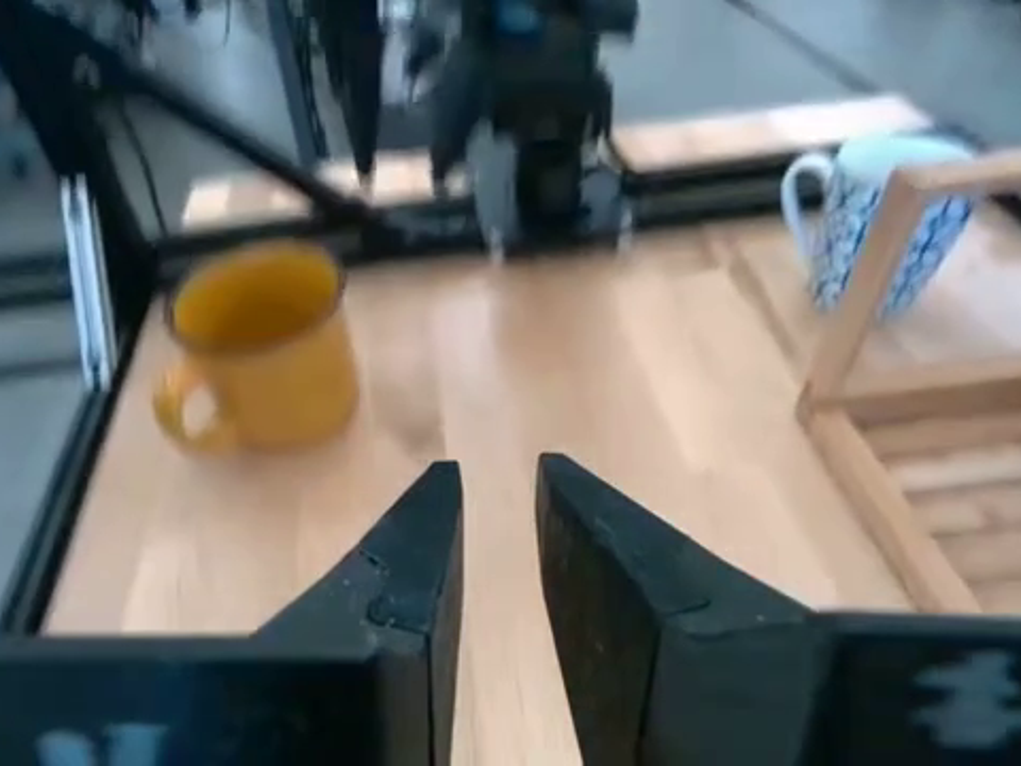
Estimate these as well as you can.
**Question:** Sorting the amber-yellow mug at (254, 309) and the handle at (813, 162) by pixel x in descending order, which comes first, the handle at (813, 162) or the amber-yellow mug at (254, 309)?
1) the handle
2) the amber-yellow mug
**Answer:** 1)

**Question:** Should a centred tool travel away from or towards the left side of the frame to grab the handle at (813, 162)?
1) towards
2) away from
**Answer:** 2)

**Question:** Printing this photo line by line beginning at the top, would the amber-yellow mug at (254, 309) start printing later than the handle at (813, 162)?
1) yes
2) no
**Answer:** 1)

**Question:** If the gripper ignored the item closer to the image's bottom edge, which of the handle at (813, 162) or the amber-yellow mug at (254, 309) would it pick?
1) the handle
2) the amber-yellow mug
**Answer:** 1)

